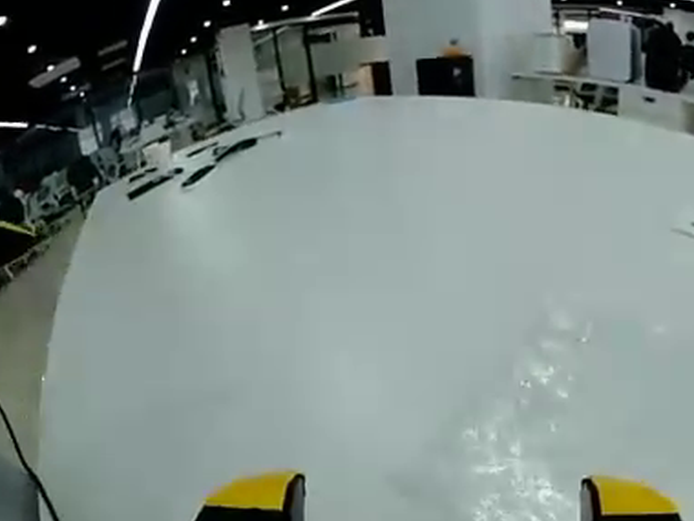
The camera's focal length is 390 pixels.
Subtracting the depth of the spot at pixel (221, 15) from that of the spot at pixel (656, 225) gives -478.5 centimeters.
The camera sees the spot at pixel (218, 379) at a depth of 24.1 centimeters.
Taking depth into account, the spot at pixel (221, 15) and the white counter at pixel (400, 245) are 652.2 centimeters apart.
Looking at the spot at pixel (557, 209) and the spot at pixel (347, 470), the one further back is the spot at pixel (557, 209).
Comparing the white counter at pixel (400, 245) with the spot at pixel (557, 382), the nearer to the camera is the spot at pixel (557, 382).
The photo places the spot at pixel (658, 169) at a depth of 41.5 centimeters.
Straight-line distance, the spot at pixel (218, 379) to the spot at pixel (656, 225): 40.5 centimeters.
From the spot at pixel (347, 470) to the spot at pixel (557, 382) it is 11.9 centimeters.
